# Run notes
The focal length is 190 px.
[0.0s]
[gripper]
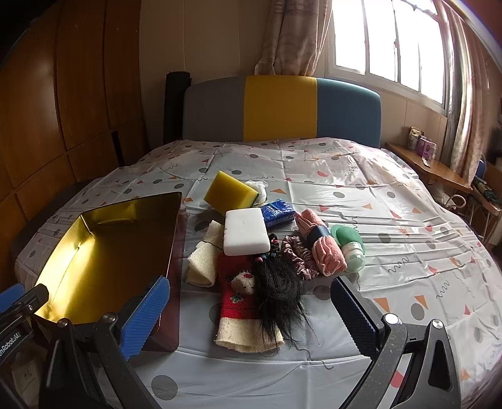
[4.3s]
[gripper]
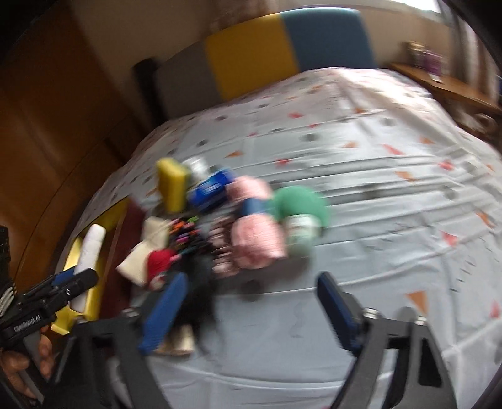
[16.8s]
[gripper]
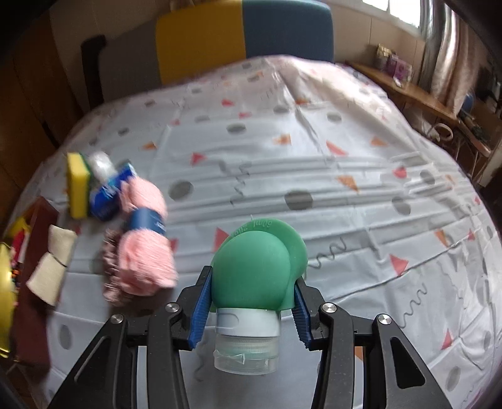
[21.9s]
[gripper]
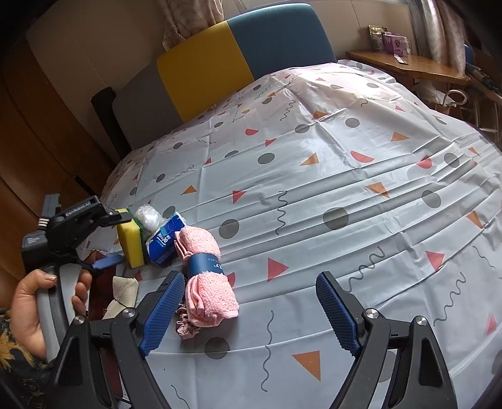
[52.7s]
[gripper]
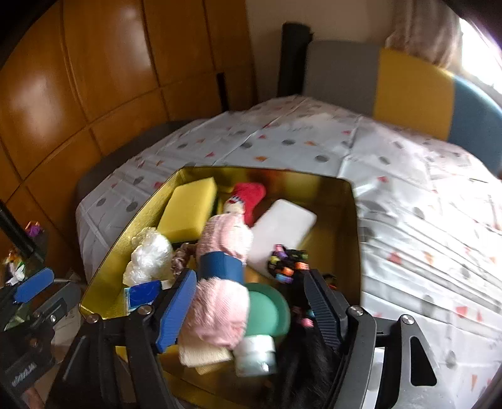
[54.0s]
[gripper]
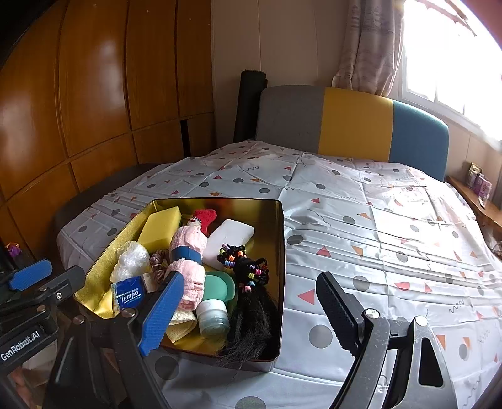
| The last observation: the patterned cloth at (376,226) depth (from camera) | 364 millimetres |
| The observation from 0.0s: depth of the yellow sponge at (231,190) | 346 millimetres |
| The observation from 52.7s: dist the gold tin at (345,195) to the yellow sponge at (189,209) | 211 millimetres |
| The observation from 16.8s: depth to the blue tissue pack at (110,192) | 195 millimetres |
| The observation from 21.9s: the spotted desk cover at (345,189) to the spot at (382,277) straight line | 121 millimetres |
